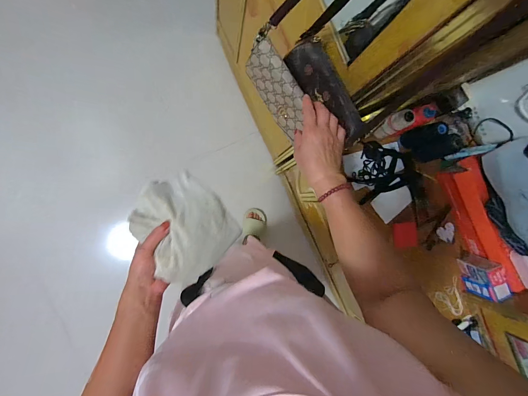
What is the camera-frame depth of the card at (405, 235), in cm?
69.6
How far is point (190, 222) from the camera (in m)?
0.384
